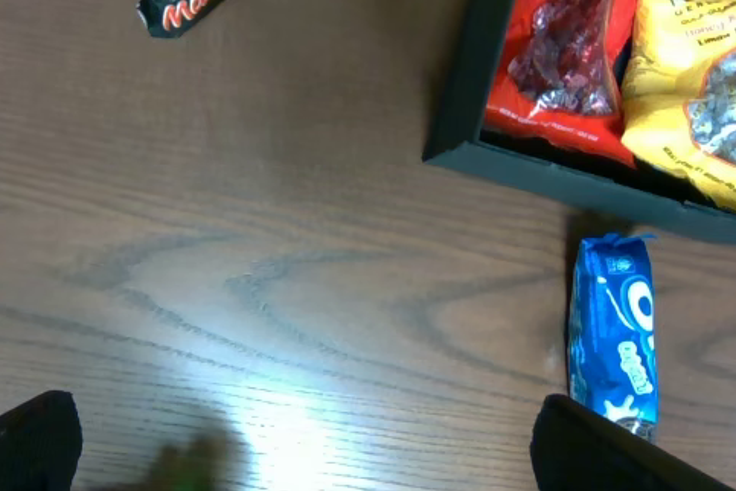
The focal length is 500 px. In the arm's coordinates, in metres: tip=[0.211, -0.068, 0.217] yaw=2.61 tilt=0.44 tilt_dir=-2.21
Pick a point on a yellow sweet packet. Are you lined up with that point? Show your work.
Yellow sweet packet: at (703, 90)
Going straight down, the gripper lands at: (282, 287)
Error right in the image ≈ 0.231 m
Error up in the image ≈ 0.117 m
Image right, in the arm's axes = (cos(yaw), sin(yaw)) = (cos(2.61), sin(2.61)) = (-0.862, 0.507)
Image up, in the arm's axes = (-sin(yaw), cos(yaw)) = (-0.507, -0.862)
Move = error right × image right + error up × image up = 0.231 × (-0.862, 0.507) + 0.117 × (-0.507, -0.862) = (-0.258, 0.016) m
Target = tip + move = (0.211, -0.068) + (-0.258, 0.016) = (-0.047, -0.052) m
Distance to move = √((-0.258)² + 0.016²) = 0.258 m
Lined up (within 0.02 m)? 0.258 ≥ 0.02, so no
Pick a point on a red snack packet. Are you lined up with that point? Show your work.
Red snack packet: at (553, 99)
Going straight down, the gripper lands at: (282, 287)
Error right in the image ≈ 0.154 m
Error up in the image ≈ 0.114 m
Image right, in the arm's axes = (cos(yaw), sin(yaw)) = (cos(2.61), sin(2.61)) = (-0.862, 0.507)
Image up, in the arm's axes = (-sin(yaw), cos(yaw)) = (-0.507, -0.862)
Move = error right × image right + error up × image up = 0.154 × (-0.862, 0.507) + 0.114 × (-0.507, -0.862) = (-0.191, -0.020) m
Target = tip + move = (0.211, -0.068) + (-0.191, -0.020) = (0.020, -0.088) m
Distance to move = √((-0.191)² + (-0.020)²) = 0.192 m
Lined up (within 0.02 m)? 0.192 ≥ 0.02, so no
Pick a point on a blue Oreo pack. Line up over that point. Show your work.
Blue Oreo pack: at (611, 363)
Going straight down, the gripper lands at: (282, 287)
Error right in the image ≈ 0.198 m
Error up in the image ≈ -0.040 m
Image right, in the arm's axes = (cos(yaw), sin(yaw)) = (cos(2.61), sin(2.61)) = (-0.862, 0.507)
Image up, in the arm's axes = (-sin(yaw), cos(yaw)) = (-0.507, -0.862)
Move = error right × image right + error up × image up = 0.198 × (-0.862, 0.507) + (-0.040) × (-0.507, -0.862) = (-0.150, 0.135) m
Target = tip + move = (0.211, -0.068) + (-0.150, 0.135) = (0.061, 0.067) m
Distance to move = √((-0.150)² + 0.135²) = 0.202 m
Lined up already (within 0.02 m)? 0.202 ≥ 0.02, so no
